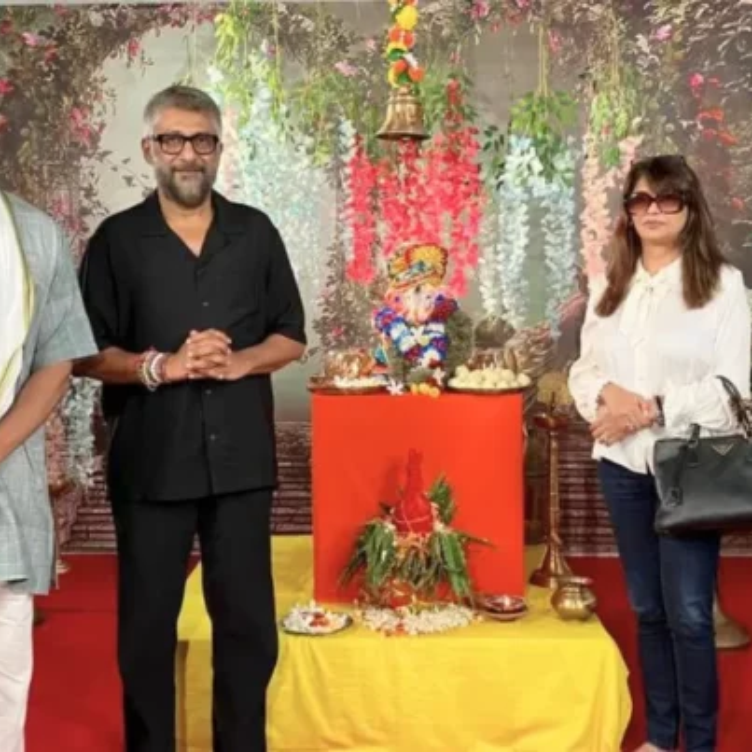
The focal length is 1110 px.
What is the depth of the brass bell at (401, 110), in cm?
375.0
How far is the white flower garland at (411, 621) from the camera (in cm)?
335.5
